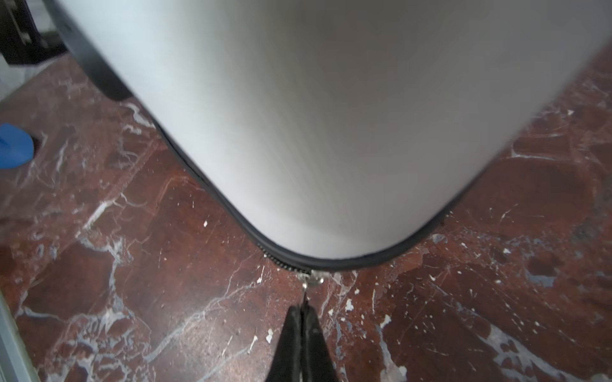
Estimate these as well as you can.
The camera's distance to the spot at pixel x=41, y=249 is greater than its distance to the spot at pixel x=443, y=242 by 2.5 inches.
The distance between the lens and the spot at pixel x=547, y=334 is 5.8 inches.
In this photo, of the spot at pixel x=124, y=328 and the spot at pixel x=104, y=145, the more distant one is the spot at pixel x=104, y=145.
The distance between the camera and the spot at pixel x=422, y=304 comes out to 6.5 inches.
